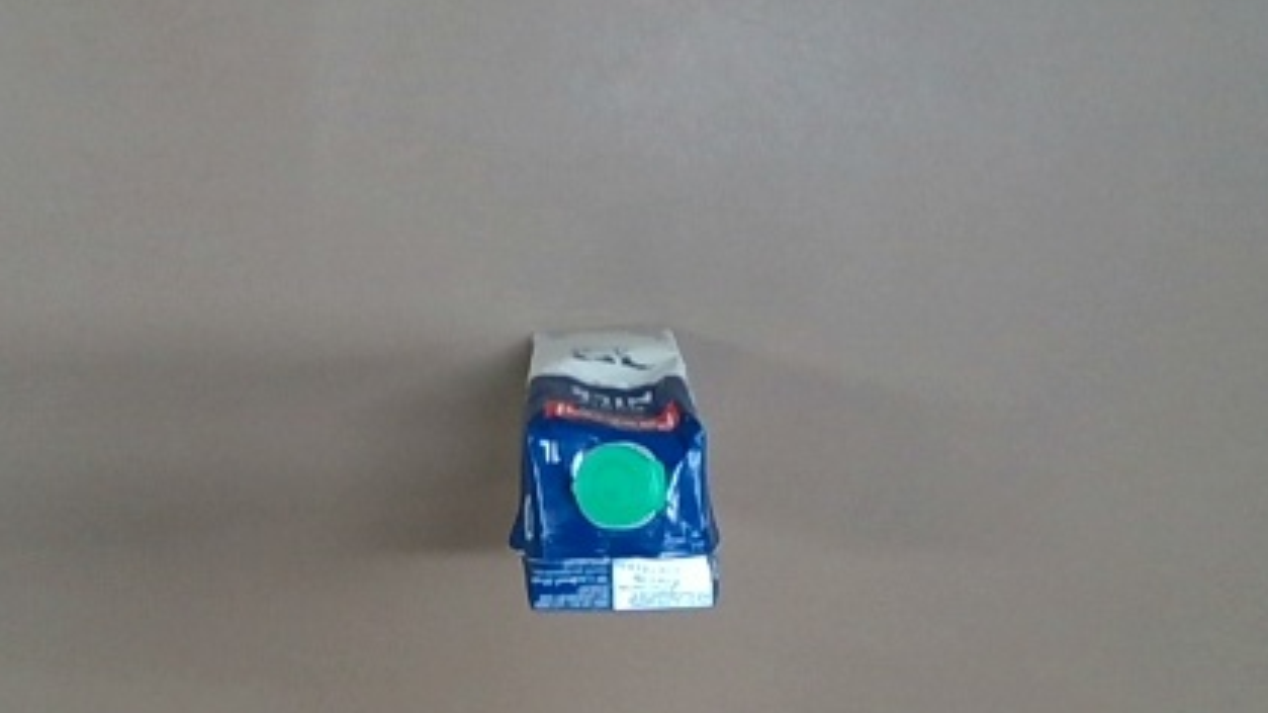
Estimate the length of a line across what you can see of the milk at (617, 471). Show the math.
True span ≈ 6.9 cm
Endpoints: (523, 471), (705, 471)
Span in the image = 705 - 523 = 182 px
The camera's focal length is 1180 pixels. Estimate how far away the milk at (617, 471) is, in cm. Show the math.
Depth = focal length * true span / span in the image = 1180 * 6.9 / 182 = 44.7 cm
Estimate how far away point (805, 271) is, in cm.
62.6
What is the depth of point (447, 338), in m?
0.632
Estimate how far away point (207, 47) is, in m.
0.613
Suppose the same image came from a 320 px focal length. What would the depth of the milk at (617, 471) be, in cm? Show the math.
Depth = focal length * true span / span in the image = 320 * 6.9 / 182 = 12.1 cm
